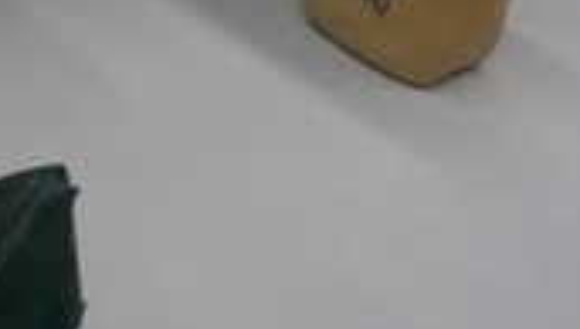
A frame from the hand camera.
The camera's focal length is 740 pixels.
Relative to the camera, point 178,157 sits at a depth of 9.1 in.
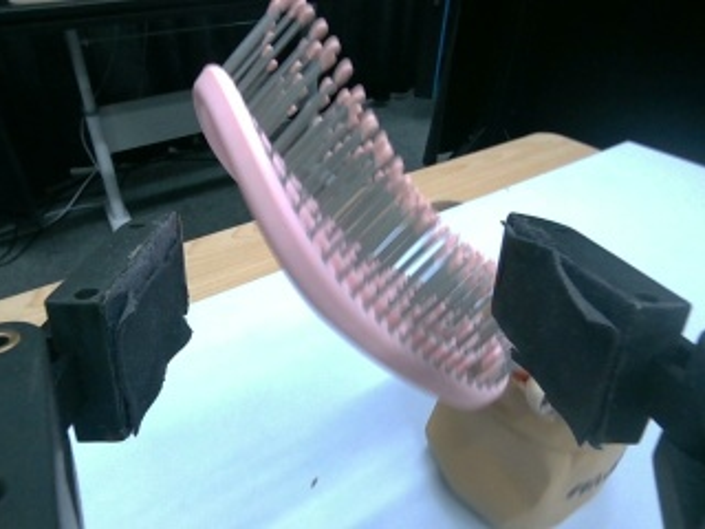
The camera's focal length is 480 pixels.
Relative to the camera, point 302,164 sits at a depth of 3.7 in.
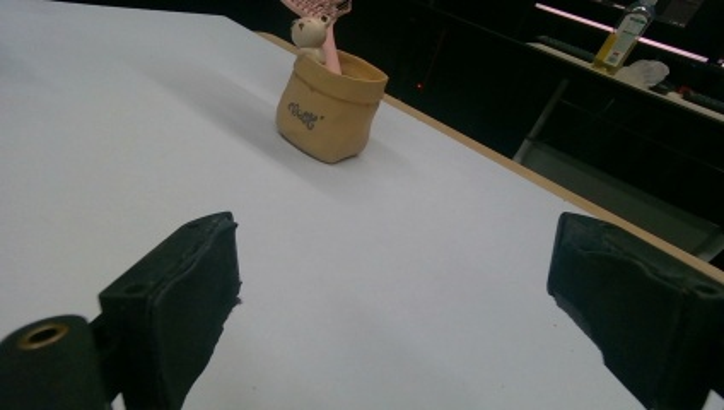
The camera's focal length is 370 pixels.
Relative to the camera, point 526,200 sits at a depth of 15.2 in.
